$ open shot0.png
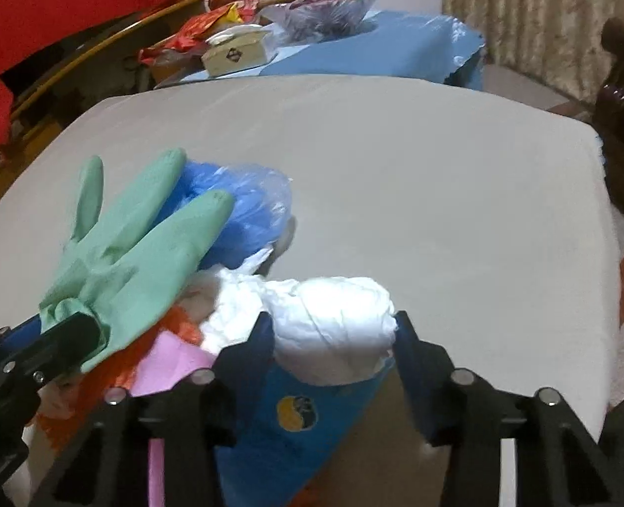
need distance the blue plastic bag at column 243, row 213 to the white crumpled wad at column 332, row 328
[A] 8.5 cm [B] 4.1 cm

A

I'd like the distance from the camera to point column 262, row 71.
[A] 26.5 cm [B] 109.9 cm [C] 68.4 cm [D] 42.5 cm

D

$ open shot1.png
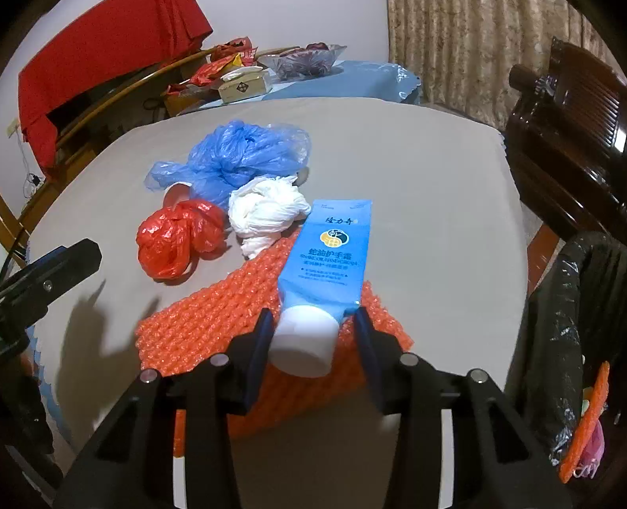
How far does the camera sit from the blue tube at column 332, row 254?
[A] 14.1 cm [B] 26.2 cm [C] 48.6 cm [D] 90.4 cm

A

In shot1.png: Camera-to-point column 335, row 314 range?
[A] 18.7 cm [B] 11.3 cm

B

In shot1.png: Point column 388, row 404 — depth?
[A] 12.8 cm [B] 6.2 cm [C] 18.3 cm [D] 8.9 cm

B

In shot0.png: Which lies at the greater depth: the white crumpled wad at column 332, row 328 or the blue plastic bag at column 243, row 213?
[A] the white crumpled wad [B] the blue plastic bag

B

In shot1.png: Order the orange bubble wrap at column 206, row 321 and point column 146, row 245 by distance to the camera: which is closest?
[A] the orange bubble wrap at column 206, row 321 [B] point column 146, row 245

A

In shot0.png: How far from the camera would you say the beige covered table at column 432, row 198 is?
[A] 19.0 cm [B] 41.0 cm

A

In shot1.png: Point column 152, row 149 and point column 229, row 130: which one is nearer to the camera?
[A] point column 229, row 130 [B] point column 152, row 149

A

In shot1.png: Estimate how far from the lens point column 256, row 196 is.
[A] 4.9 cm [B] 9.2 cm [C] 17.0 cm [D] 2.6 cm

C

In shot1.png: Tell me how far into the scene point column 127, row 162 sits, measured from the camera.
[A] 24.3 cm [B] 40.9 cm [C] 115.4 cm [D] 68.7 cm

B

